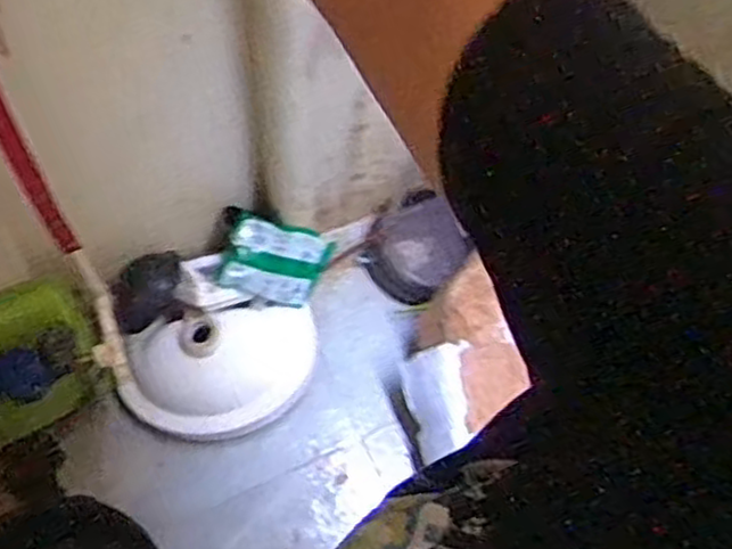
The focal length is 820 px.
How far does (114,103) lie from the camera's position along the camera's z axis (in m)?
1.47

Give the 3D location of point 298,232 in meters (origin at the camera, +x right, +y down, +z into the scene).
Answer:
(-0.128, -0.078, 1.555)

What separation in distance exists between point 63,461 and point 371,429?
0.61 meters

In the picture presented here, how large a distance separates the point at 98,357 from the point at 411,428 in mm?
629

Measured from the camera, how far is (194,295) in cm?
150.6

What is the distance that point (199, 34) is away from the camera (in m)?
1.34

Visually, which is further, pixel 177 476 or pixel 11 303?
pixel 177 476

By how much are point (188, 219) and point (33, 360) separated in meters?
0.41

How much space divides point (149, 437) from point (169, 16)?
0.80 metres

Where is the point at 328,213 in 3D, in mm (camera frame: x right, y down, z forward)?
(-83, -132, 1788)

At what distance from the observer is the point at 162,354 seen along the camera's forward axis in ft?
5.19

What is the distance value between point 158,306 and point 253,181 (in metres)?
0.30

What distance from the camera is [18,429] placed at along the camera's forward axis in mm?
1455

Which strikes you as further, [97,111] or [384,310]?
[384,310]

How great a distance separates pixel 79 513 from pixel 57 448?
0.30 metres

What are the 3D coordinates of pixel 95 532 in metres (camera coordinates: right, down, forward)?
(-0.430, 0.411, 1.277)

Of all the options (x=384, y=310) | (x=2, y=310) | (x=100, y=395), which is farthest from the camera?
(x=384, y=310)

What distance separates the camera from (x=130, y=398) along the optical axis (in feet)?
5.21

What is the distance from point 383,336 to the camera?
1730mm

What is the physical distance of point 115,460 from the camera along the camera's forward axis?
1.58 meters

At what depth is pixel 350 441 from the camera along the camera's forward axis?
166.5 cm

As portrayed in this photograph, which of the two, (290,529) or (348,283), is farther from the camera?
(348,283)

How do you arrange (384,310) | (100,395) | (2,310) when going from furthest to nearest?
(384,310) → (100,395) → (2,310)
